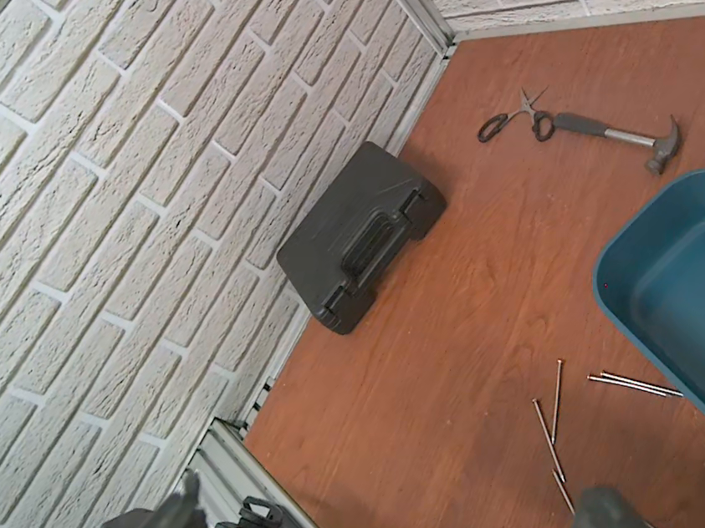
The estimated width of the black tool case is 233 mm.
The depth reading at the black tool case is 805 mm.
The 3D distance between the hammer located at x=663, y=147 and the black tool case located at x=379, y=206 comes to 376 mm.
